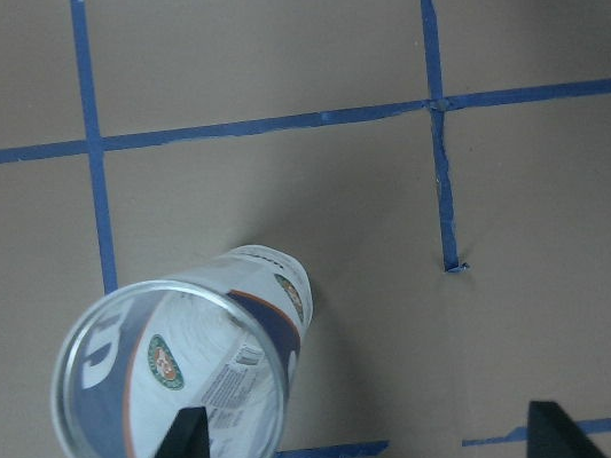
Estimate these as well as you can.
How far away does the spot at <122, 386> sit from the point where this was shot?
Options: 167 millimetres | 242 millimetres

242 millimetres

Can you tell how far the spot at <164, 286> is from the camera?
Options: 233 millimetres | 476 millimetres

233 millimetres

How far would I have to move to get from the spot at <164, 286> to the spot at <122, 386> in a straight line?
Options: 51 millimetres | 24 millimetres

51 millimetres

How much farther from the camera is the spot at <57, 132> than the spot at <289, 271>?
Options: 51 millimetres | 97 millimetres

51 millimetres

